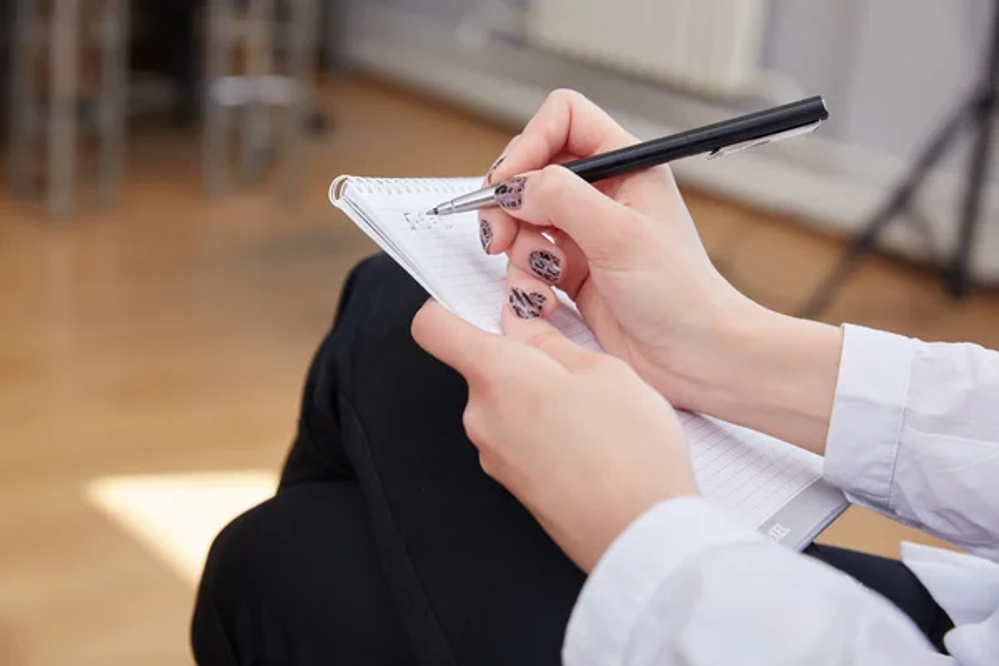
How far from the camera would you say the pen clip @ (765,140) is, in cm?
68.0 cm.

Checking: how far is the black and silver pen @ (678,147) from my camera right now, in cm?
66.8 cm.

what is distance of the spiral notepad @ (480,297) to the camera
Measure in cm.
66.0 cm.

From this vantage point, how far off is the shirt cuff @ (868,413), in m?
0.649 m.

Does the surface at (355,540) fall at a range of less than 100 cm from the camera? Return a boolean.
True

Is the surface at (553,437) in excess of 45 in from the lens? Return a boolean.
False

